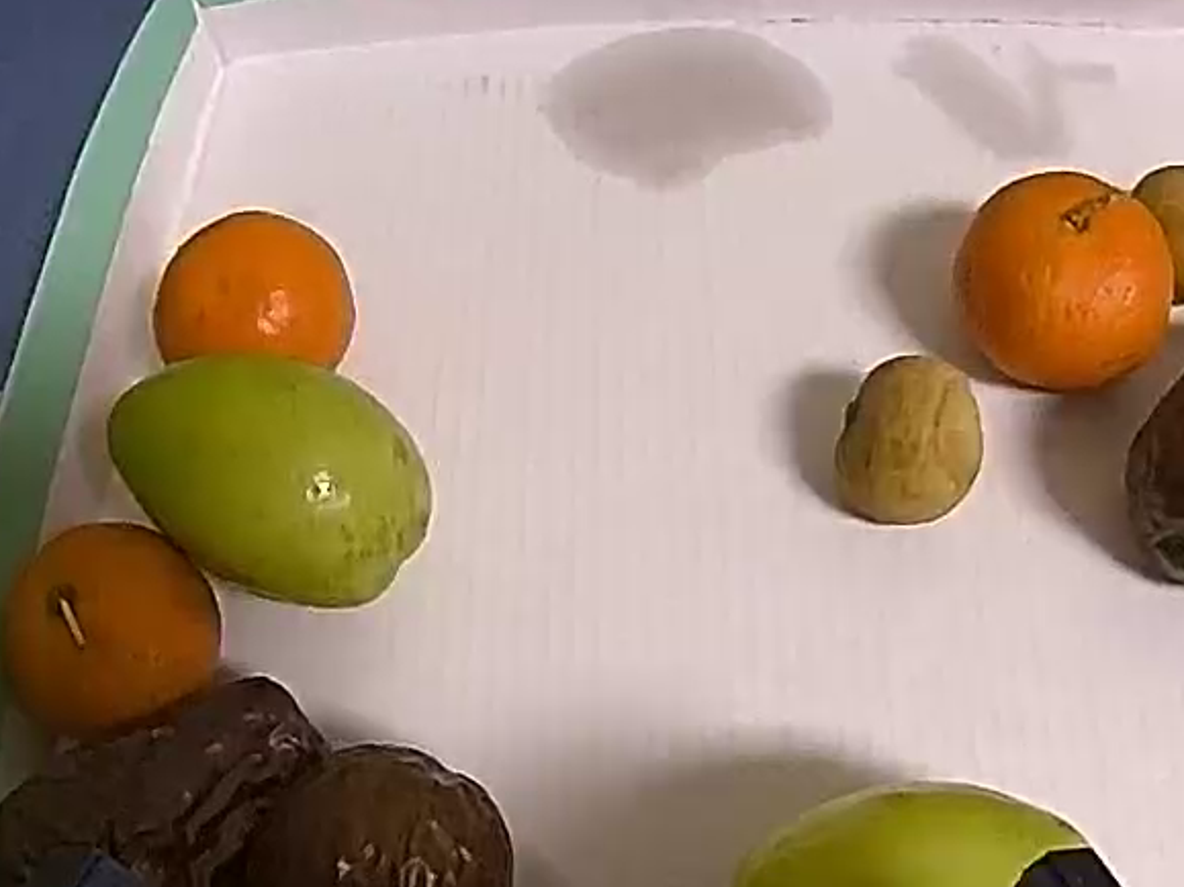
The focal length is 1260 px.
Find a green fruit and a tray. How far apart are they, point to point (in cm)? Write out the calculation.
Green fruit: pixel (281, 475), depth ≈ 18.0 cm
Tray: pixel (632, 178), depth ≈ 24.4 cm
Difference in the image plane ≈ 8.3 cm
Depth difference = 24.4 − 18.0 = 6.4 cm
Total distance = √(difference in the image plane² + depth difference²) = √(8.3² + 6.4²) = 10.5 cm
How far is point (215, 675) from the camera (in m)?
0.191
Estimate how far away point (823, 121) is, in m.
0.247
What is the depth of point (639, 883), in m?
0.179
